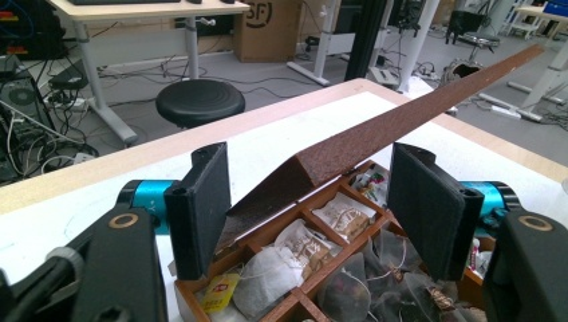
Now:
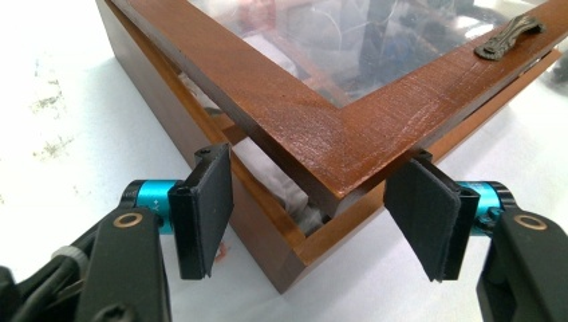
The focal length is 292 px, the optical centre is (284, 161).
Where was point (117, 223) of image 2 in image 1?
on the gripper
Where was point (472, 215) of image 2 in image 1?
on the gripper
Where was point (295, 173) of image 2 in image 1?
on the gripper
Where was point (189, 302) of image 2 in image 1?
out of view
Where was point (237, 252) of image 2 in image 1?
out of view
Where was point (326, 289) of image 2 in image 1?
out of view
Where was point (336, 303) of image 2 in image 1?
out of view
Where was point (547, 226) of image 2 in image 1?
on the gripper
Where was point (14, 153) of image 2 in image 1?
out of view
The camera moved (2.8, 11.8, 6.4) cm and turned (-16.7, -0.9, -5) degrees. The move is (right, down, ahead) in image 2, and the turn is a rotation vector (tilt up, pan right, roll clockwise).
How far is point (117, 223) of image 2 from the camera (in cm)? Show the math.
Match in image 1: it moves with the camera, so can't triangulate
Depth by eye ≈ 6.5 cm
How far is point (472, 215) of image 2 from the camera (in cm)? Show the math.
Match in image 1: it moves with the camera, so can't triangulate
Depth by eye ≈ 7.0 cm
